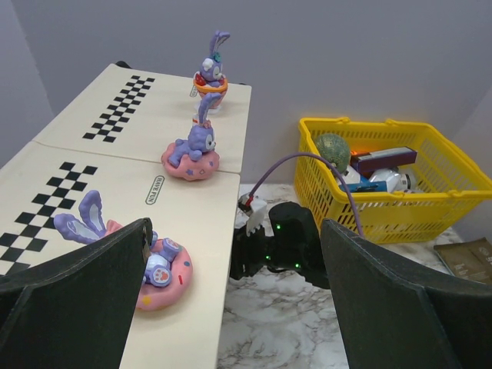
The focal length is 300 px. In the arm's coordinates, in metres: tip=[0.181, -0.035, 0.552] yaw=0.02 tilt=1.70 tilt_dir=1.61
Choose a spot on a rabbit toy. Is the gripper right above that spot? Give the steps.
Rabbit toy: pixel (201, 142)
Where the gripper would land: (217, 325)
Gap right in the picture: about -0.033 m
Gap up in the picture: about 0.164 m
Picture right, in the arm's axes = (cos(yaw), sin(yaw)) = (cos(0.02), sin(0.02)) = (1.000, 0.020)
Picture up, in the arm's axes = (-sin(yaw), cos(yaw)) = (-0.020, 1.000)
Move = gap right * picture right + gap up * picture up = -0.033 * (1.000, 0.020) + 0.164 * (-0.020, 1.000) = (-0.036, 0.163) m
Goal = tip + move = (0.181, -0.035) + (-0.036, 0.163) = (0.145, 0.128) m
Length of the move = sqrt((-0.036)^2 + 0.163^2) = 0.167 m
Lined up (within 0.02 m)? 0.167 >= 0.02, so no
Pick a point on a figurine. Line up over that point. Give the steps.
Figurine: pixel (209, 80)
Where the gripper would land: (217, 325)
Gap right in the picture: about -0.037 m
Gap up in the picture: about 0.301 m
Picture right, in the arm's axes = (cos(yaw), sin(yaw)) = (cos(0.02), sin(0.02)) = (1.000, 0.020)
Picture up, in the arm's axes = (-sin(yaw), cos(yaw)) = (-0.020, 1.000)
Move = gap right * picture right + gap up * picture up = -0.037 * (1.000, 0.020) + 0.301 * (-0.020, 1.000) = (-0.043, 0.300) m
Goal = tip + move = (0.181, -0.035) + (-0.043, 0.300) = (0.138, 0.265) m
Length of the move = sqrt((-0.043)^2 + 0.300^2) = 0.303 m
Lined up before moving (within 0.02 m)? 0.303 >= 0.02, so no
